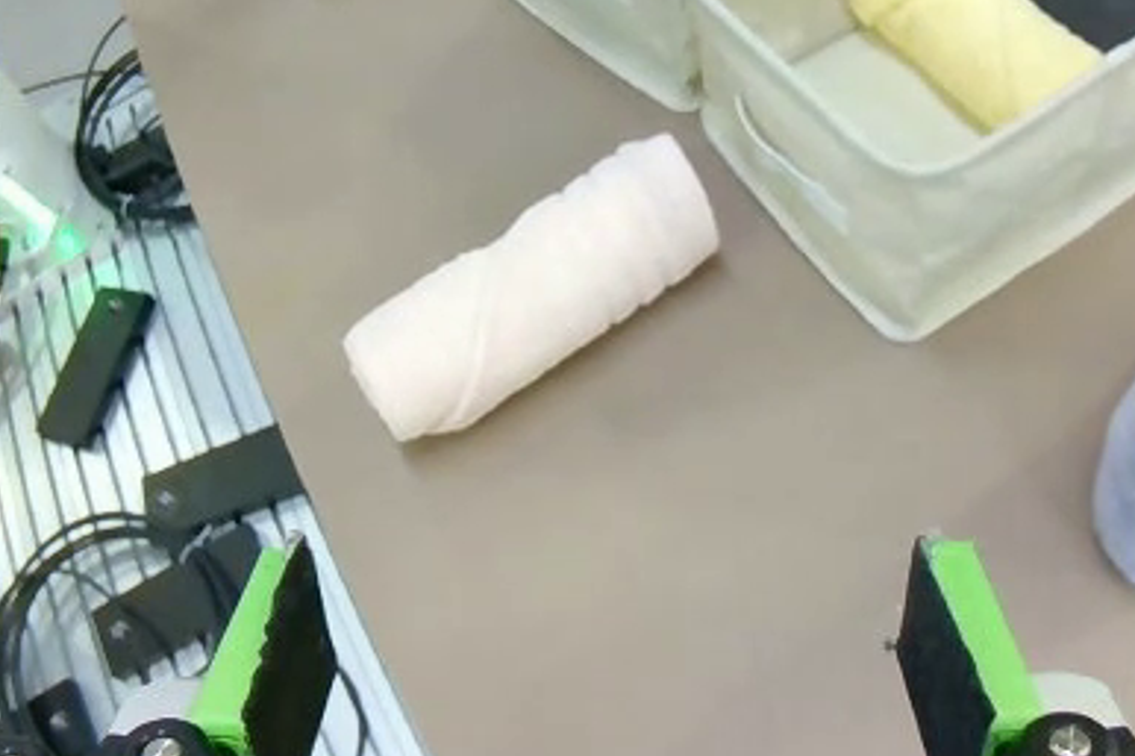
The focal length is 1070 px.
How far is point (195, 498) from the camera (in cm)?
76.7
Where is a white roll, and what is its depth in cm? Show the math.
Location: (457, 342)
Edge pixels: (370, 402), (698, 183)
Size in the image = sqrt((698 - 370)**2 + (402 - 183)**2) = 394 px
Real size ~ 21.4 cm
Depth = focal length * real size / size in the image = 1070 * 21.4 / 394 = 58.1 cm
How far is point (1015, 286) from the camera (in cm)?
58.7
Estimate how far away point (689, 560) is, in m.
0.543
